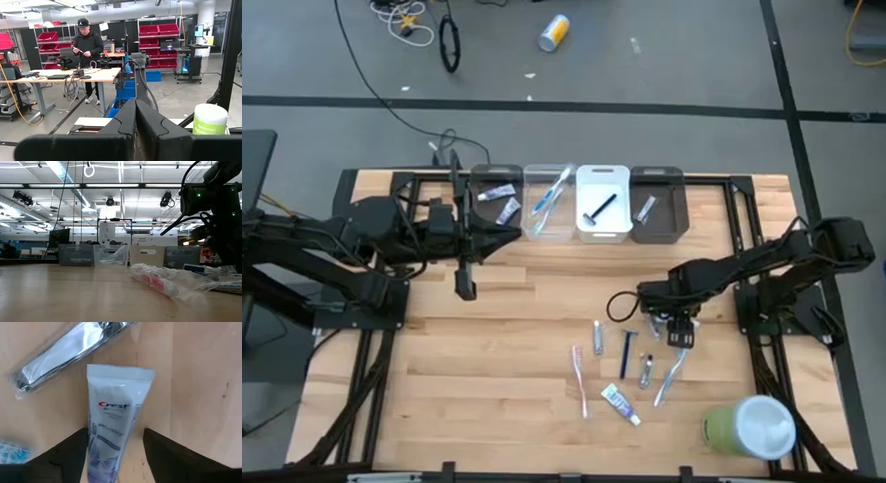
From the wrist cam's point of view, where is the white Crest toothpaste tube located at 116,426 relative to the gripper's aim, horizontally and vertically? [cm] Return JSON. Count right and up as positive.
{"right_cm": -0.4, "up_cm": 1.8}
